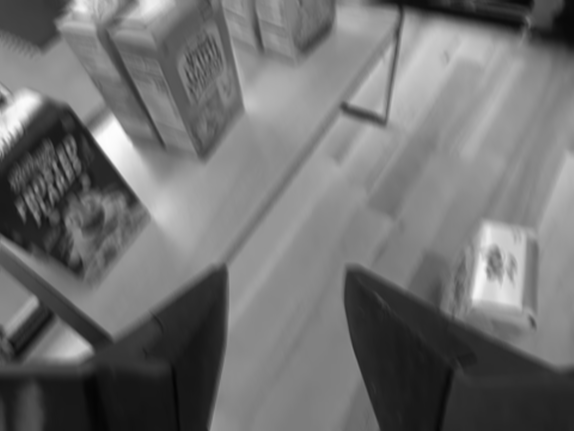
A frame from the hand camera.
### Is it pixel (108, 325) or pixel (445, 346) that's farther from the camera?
Pixel (108, 325).

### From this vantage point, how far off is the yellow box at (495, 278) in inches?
Approximately 11.0 inches.

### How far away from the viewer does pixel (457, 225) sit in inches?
Approximately 17.5 inches.

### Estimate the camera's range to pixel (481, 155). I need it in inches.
Approximately 19.3 inches.

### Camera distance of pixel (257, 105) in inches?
Approximately 14.4 inches.

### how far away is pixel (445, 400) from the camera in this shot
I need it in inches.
Approximately 2.4 inches.

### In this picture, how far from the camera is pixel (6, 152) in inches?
Approximately 7.6 inches.

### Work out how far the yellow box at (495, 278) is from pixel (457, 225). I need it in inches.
Approximately 6.8 inches.

